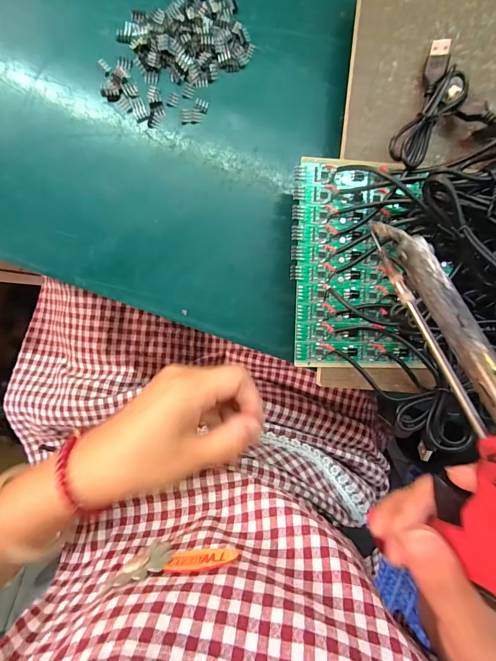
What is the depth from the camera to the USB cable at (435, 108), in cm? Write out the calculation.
Edges: (450, 40), (398, 162)
Real size across the view: about 8.9 cm
Size in the image = sqrt((450 - 398)^2 + (162 - 40)^2) = 133 px
Focal length: about 350 px
Distance from the camera = focal length * real size / size in the image = 350 * 8.9 / 133 = 23.4 cm
